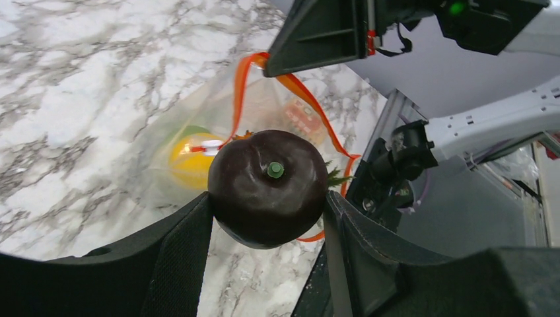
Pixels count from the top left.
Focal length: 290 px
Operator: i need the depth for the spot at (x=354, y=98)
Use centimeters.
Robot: 70.5 centimeters
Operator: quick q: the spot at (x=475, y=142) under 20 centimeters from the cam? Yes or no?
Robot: no
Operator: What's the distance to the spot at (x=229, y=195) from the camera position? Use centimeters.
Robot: 12.7 centimeters
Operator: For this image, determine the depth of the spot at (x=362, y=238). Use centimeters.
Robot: 8.5 centimeters
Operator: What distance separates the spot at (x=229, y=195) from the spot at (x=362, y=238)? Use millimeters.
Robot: 64 millimeters
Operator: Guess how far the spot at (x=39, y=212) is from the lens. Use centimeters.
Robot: 33.8 centimeters
